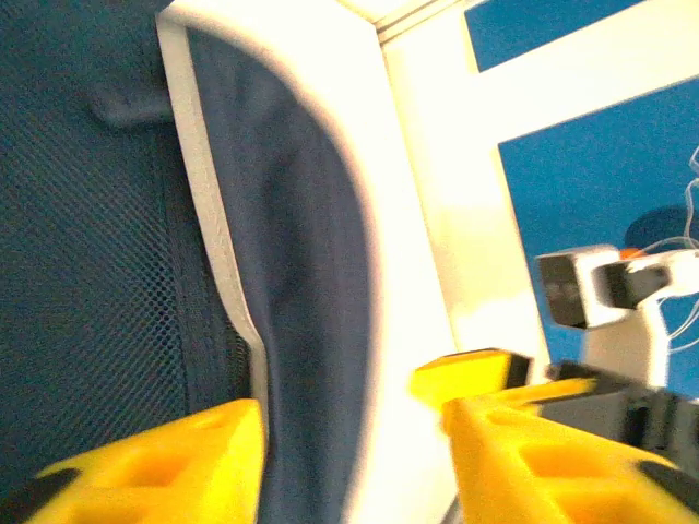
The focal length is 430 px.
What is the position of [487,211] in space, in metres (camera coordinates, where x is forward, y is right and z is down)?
(0.683, 0.218, -0.077)

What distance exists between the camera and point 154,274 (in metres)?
0.287

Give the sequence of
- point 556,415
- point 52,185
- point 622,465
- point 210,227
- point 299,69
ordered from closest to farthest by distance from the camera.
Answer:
point 622,465 → point 556,415 → point 52,185 → point 210,227 → point 299,69

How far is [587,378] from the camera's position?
20.6 cm

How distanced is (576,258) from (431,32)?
592 mm

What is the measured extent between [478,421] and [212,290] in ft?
0.900

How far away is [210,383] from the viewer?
11.98 inches

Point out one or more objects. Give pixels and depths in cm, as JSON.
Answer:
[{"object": "backpack", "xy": [109, 218], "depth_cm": 26.9}]

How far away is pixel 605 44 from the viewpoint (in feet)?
1.870

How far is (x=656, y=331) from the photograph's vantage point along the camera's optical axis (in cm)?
20.5

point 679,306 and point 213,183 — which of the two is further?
point 679,306

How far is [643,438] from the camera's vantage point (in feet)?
0.557

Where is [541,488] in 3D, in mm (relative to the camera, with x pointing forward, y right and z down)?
(58, 26, 31)

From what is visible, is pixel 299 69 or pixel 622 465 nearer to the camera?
pixel 622 465

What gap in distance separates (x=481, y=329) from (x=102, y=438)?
23.60 inches

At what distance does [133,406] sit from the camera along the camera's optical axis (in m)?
0.257

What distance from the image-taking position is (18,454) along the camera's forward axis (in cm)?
21.1

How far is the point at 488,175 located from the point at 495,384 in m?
0.488
